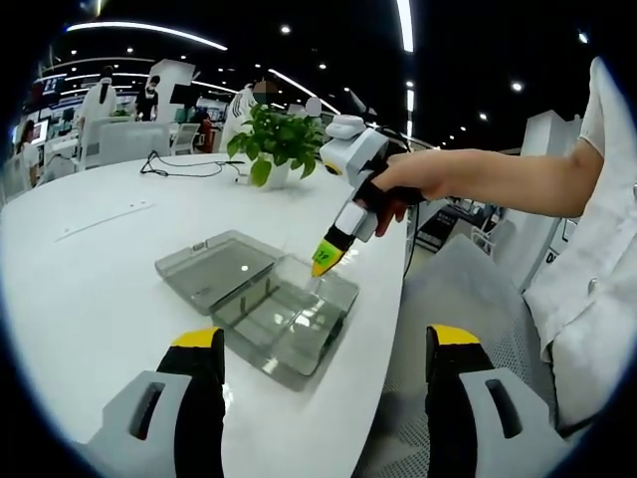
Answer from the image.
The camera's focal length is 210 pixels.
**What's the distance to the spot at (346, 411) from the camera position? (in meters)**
0.16 meters

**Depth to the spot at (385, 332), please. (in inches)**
11 inches

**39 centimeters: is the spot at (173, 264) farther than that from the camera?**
Nope

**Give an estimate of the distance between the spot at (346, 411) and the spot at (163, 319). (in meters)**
0.22 meters

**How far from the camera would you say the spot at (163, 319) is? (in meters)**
0.18 meters

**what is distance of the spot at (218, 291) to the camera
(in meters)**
0.22 meters

